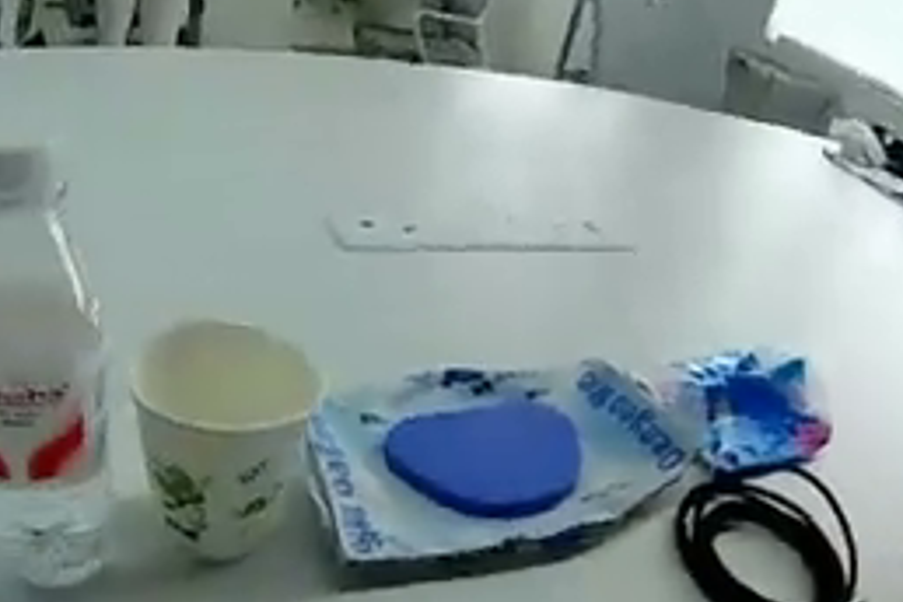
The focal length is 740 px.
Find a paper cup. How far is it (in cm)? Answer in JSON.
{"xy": [222, 435], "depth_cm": 25.0}
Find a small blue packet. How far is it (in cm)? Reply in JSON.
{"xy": [743, 407], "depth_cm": 44.9}
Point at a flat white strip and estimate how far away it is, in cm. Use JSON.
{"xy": [474, 236], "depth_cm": 61.0}
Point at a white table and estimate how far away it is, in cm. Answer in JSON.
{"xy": [425, 138], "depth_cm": 80.5}
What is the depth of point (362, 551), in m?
0.30
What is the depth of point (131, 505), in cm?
31.5
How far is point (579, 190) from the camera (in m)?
0.76
